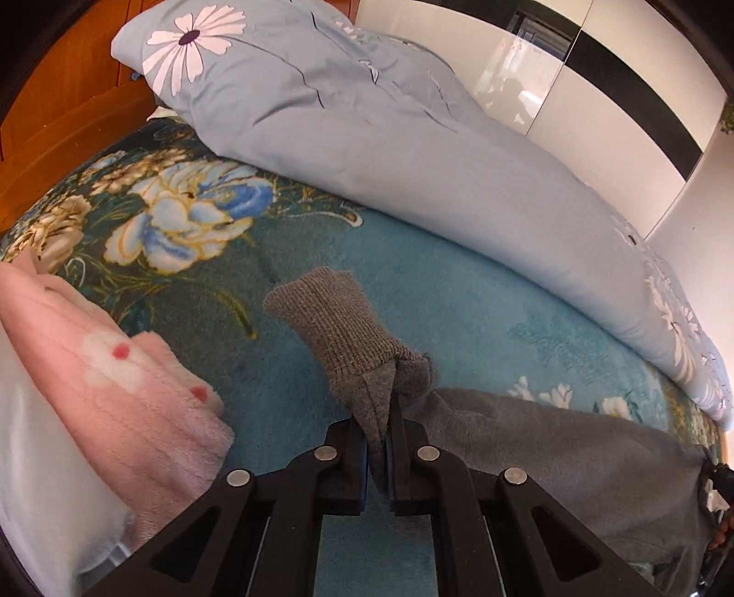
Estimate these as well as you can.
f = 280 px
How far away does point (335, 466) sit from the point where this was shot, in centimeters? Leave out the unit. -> 7.5
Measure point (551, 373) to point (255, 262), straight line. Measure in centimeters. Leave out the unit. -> 28.7
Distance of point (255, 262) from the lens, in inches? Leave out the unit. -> 8.3
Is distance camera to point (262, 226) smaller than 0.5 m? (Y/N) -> Y
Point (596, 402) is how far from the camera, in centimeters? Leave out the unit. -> 22.5
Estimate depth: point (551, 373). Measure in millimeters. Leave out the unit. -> 231
